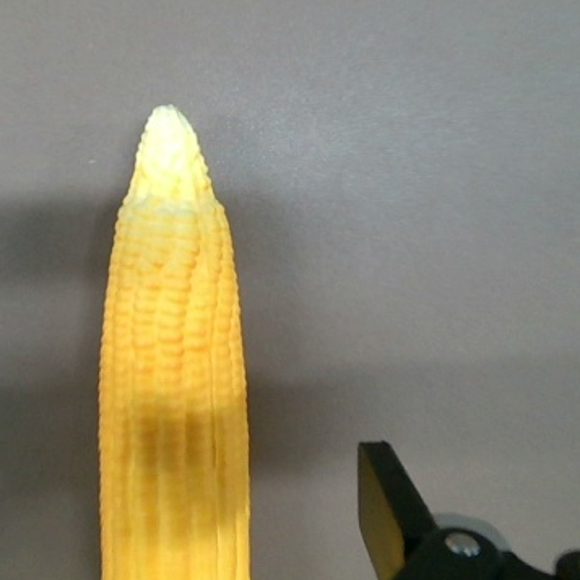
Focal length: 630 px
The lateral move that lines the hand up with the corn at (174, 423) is 0.1 centimetres to the left.
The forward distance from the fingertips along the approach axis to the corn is 1.6 centimetres.
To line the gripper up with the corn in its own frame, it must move 0.1 centimetres up.
